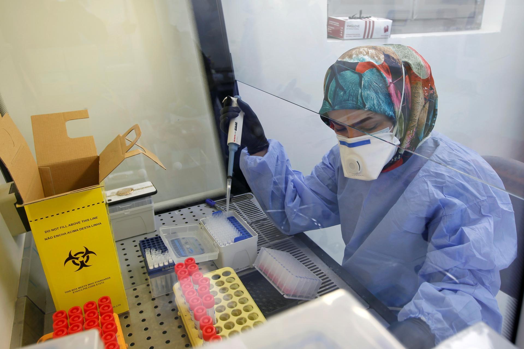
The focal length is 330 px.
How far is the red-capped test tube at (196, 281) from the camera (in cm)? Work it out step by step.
Edge pixels: (201, 272), (194, 287)
Actual size: about 4.0 cm
Size in pixels = sqrt((201 - 194)^2 + (287 - 272)^2) = 17 px
Distance from the camera = focal length * actual size / size in pixels = 330 * 4.0 / 17 = 77.6 cm
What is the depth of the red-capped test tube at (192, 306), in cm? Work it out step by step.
Edge pixels: (200, 297), (190, 314)
Actual size: about 4.2 cm
Size in pixels = sqrt((200 - 190)^2 + (314 - 297)^2) = 20 px
Distance from the camera = focal length * actual size / size in pixels = 330 * 4.2 / 20 = 69.3 cm
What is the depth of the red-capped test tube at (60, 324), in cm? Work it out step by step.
Edge pixels: (53, 325), (68, 322)
Actual size: about 3.1 cm
Size in pixels = sqrt((68 - 53)^2 + (325 - 322)^2) = 15 px
Distance from the camera = focal length * actual size / size in pixels = 330 * 3.1 / 15 = 68.2 cm
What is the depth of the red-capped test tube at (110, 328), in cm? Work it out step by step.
Edge pixels: (101, 327), (117, 327)
Actual size: about 3.2 cm
Size in pixels = 117 - 101 = 16 px
Distance from the camera = focal length * actual size / size in pixels = 330 * 3.2 / 16 = 66.0 cm
